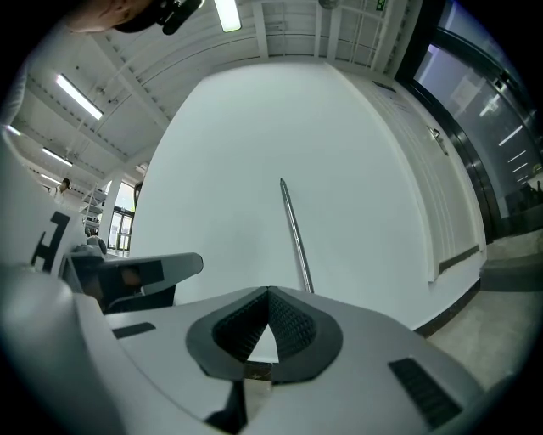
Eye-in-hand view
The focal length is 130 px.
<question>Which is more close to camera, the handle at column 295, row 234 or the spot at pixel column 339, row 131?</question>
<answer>The handle at column 295, row 234.</answer>
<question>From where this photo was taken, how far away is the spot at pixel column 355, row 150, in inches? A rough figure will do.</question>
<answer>19in.</answer>
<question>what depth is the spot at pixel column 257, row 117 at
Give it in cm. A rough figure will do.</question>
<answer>58cm.</answer>
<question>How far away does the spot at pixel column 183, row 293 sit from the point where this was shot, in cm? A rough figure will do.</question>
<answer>39cm.</answer>
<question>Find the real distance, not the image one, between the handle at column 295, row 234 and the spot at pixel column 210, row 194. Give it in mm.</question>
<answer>356mm.</answer>
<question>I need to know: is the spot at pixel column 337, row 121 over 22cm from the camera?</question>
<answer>Yes.</answer>
